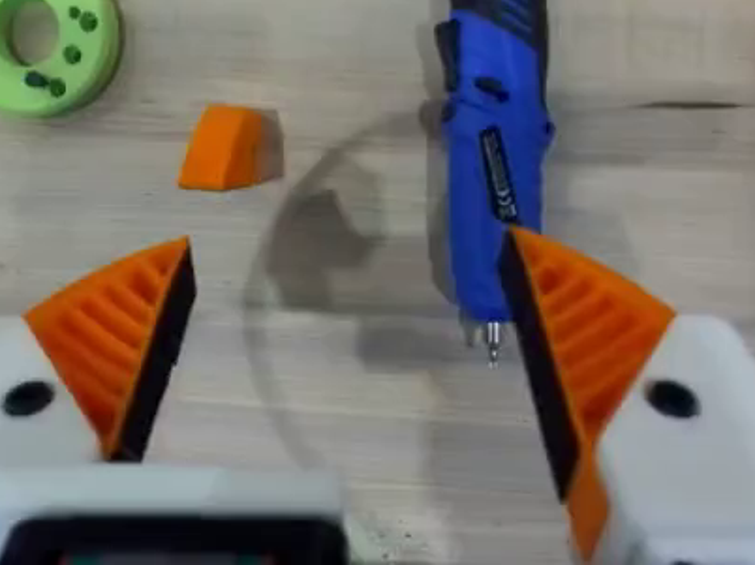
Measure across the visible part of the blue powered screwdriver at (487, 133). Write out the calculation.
Actual span ≈ 5.2 cm
Endpoints: (445, 135), (552, 130)
Apparent span = √((552 - 445)² + (135 - 130)²) = 107 px
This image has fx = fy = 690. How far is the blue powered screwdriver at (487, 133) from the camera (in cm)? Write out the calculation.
Depth = focal length × actual span / apparent span = 690 × 5.2 / 107 = 33.5 cm
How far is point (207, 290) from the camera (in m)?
0.383
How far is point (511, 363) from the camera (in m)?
0.375
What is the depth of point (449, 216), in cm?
34.0
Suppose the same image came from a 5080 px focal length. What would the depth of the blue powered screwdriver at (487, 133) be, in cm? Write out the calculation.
Depth = focal length × actual span / apparent span = 5080 × 5.2 / 107 = 246.9 cm
